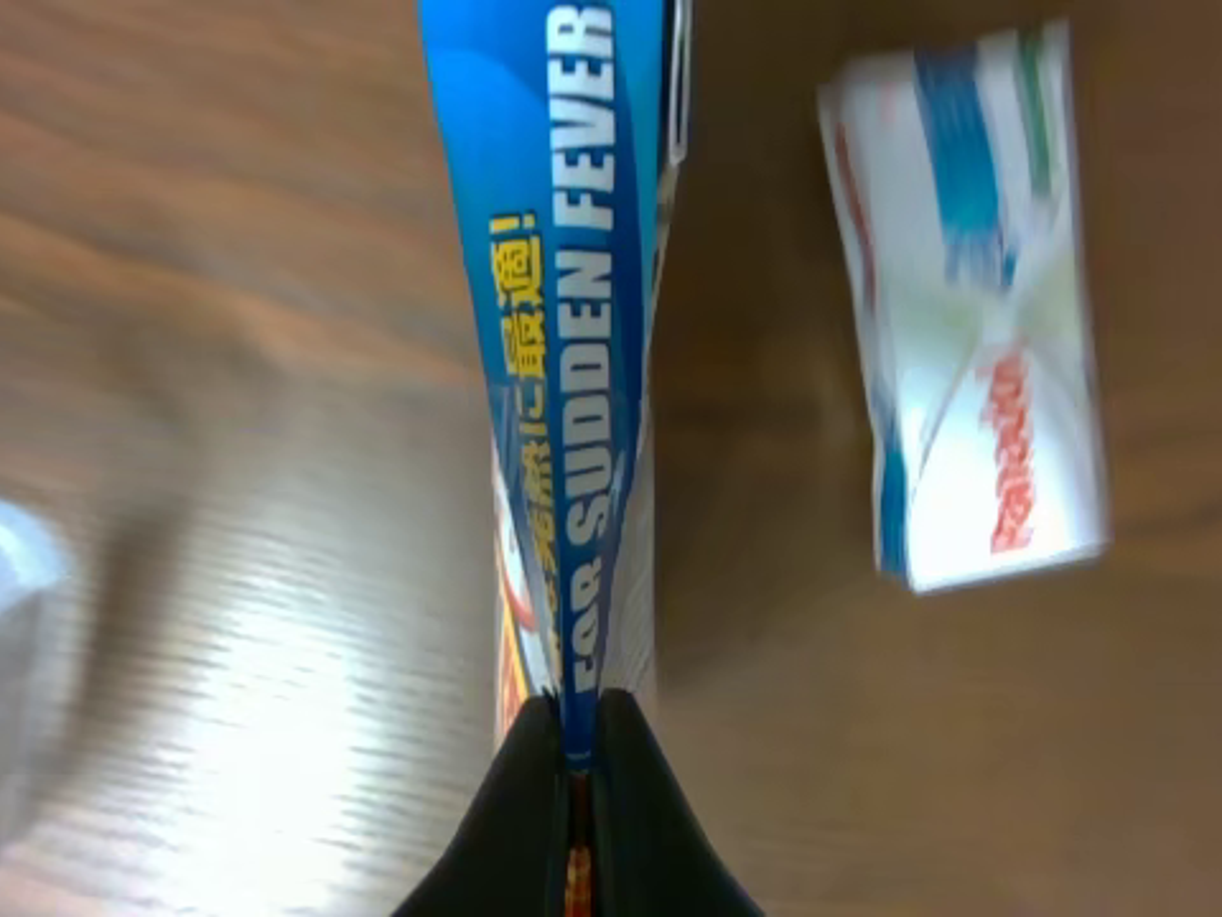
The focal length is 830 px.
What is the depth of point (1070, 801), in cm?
24.2
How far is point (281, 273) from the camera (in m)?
0.217
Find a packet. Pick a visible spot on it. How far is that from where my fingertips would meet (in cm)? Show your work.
Where the fingertips would meet: pixel (576, 759), depth ~ 9.5 cm
Packet: pixel (945, 123), depth ~ 18.4 cm
Forward = object depth - fingertip depth = 18.4 - 9.5 = 8.9 cm
Right of the fingertips ~ 8.3 cm
Down from the fingertips ~ -10.9 cm
Distance = sqrt(forward**2 + right**2 + down**2) = sqrt(8.9**2 + 8.3**2 + (-10.9)**2) = 16.3 cm
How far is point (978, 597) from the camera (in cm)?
23.1
